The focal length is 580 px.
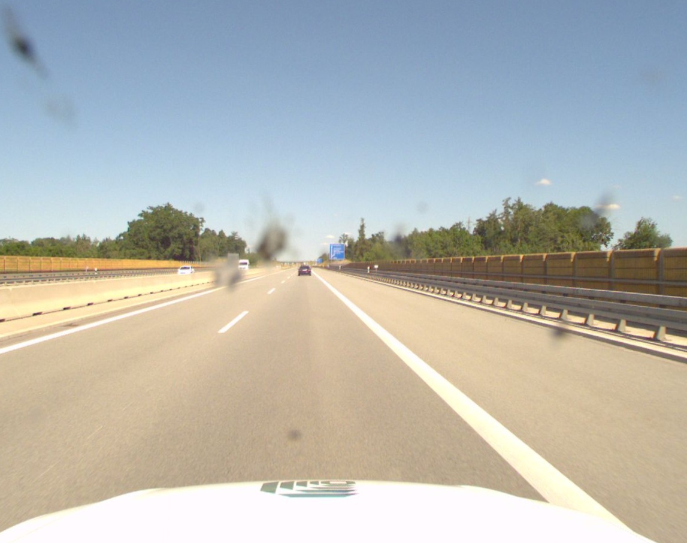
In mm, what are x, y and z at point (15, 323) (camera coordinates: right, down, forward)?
(-7850, 1232, 13375)

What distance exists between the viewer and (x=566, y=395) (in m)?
6.76

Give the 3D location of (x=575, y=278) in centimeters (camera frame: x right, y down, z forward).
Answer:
(661, 20, 1723)

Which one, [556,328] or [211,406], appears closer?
[211,406]

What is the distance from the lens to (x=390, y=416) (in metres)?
5.87

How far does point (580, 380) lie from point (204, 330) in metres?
8.54

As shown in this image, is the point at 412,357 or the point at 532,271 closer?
the point at 412,357

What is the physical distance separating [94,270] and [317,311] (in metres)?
48.2

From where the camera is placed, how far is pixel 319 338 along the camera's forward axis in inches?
470

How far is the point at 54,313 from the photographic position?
15.9 meters

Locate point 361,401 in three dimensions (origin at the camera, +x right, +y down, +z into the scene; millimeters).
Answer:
(180, 1419, 6491)

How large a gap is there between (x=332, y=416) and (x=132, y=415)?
2049mm

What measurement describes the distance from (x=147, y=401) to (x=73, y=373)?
2.39 m

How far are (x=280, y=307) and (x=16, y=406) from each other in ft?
48.0

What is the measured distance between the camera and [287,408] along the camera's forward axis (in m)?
6.12

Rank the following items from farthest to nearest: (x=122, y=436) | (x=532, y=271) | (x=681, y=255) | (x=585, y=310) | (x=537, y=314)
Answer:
(x=532, y=271), (x=537, y=314), (x=585, y=310), (x=681, y=255), (x=122, y=436)

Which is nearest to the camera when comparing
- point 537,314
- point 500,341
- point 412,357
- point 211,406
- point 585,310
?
point 211,406

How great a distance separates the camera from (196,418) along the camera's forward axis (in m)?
5.72

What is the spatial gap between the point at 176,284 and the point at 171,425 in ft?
95.3

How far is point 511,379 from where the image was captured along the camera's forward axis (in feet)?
25.4

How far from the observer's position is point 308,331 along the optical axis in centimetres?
1338

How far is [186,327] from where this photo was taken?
14.1 meters

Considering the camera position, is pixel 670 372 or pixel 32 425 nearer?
pixel 32 425
